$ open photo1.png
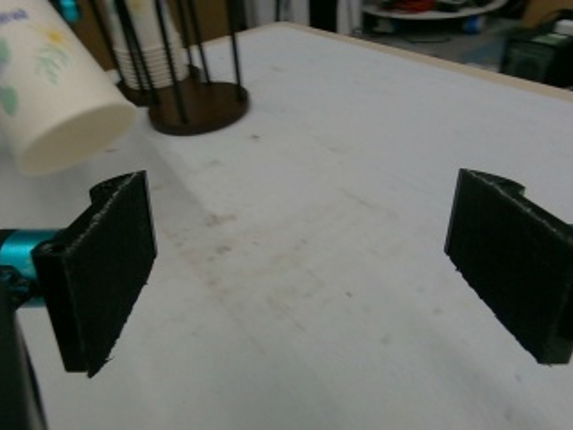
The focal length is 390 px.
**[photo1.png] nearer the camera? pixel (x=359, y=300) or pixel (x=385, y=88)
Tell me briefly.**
pixel (x=359, y=300)

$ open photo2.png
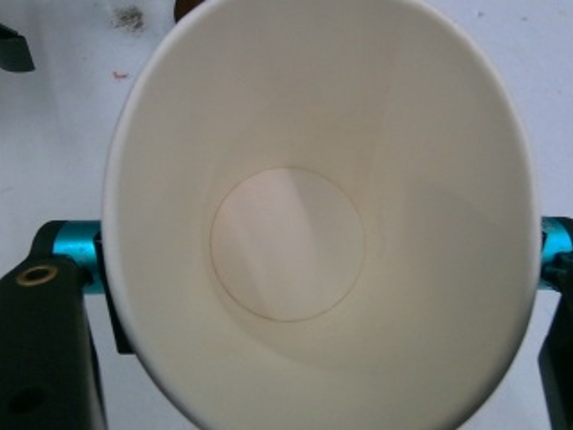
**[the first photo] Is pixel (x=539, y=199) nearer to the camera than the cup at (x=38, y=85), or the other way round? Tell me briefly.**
Closer: the cup at (x=38, y=85)

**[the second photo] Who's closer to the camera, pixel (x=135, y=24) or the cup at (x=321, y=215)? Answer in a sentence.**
It looks like the cup at (x=321, y=215) is nearer.

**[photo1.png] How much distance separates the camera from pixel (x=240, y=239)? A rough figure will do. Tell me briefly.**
About 25cm.

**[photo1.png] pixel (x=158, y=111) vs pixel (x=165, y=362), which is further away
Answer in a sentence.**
It would be pixel (x=158, y=111).

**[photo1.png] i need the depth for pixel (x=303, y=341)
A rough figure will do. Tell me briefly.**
Roughly 19cm.

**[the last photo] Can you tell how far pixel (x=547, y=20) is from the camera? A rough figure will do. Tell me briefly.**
Roughly 30cm.

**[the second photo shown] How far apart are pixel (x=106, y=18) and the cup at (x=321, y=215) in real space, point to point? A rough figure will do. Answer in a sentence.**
That's roughly 25cm.

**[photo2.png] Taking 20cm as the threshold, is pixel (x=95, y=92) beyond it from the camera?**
Yes.

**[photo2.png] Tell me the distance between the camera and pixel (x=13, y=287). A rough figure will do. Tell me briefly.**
6cm.

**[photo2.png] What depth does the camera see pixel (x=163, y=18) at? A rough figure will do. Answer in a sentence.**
It's 28cm away.

